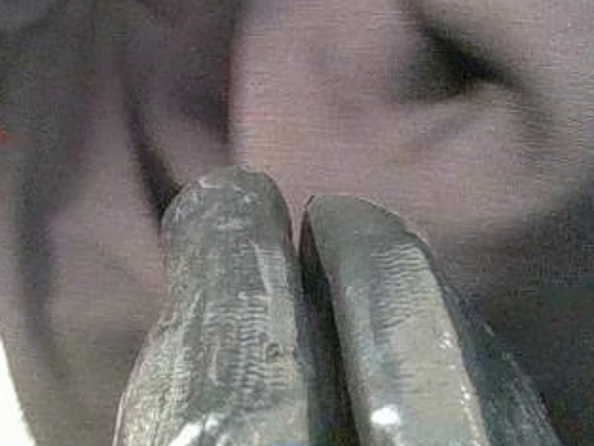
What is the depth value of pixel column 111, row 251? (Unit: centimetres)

11.7 cm, roughly.

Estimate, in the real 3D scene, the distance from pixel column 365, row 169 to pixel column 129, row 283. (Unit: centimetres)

~3.8 cm

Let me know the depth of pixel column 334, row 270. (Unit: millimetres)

I'd estimate 71 mm.

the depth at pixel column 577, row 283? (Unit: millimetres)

94 mm.

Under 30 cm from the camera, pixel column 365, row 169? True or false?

true

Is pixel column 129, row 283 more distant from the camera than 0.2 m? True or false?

false

